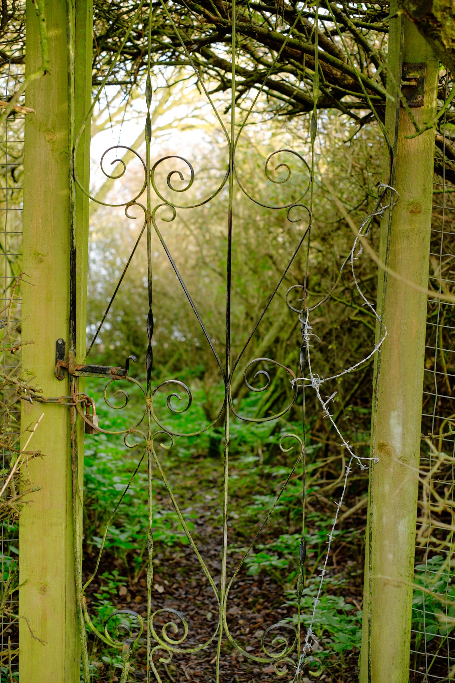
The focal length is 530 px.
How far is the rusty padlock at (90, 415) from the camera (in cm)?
180.3
